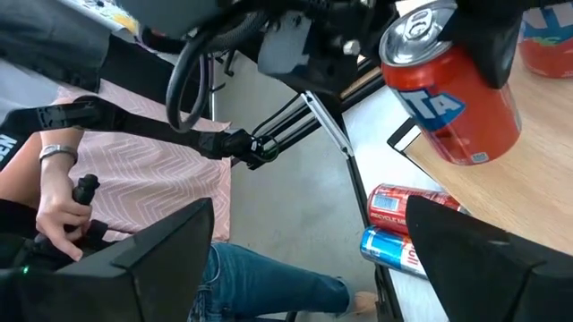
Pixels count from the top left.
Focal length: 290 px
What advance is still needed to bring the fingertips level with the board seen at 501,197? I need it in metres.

0.123

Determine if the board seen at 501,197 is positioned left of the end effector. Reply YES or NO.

NO

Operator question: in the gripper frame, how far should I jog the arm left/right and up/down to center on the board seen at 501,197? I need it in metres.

right: 0.173, down: 0.059

